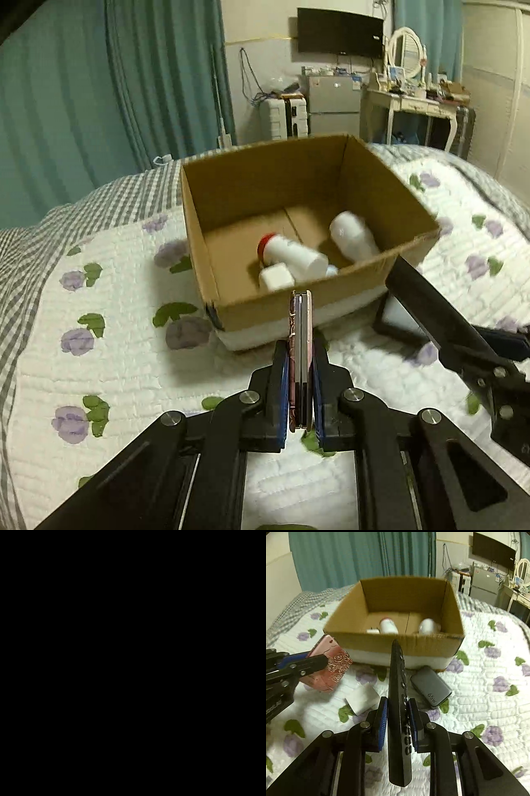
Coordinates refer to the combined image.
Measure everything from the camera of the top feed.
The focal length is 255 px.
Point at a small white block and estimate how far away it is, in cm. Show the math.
Location: (277, 276)
Opposite edges: (260, 284), (289, 272)
Span in pixels = sqrt((289 - 260)^2 + (284 - 272)^2) = 31 px
Actual span: about 2.9 cm
Distance = focal length * actual span / span in pixels = 255 * 2.9 / 31 = 23.9 cm
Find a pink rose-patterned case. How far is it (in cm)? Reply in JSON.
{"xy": [301, 351], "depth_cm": 9.7}
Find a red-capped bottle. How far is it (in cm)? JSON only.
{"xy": [291, 254], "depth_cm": 24.6}
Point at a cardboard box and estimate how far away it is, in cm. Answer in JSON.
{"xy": [308, 231], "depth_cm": 32.5}
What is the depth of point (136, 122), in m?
1.450
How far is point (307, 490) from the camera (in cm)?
14.1
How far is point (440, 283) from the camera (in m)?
0.287
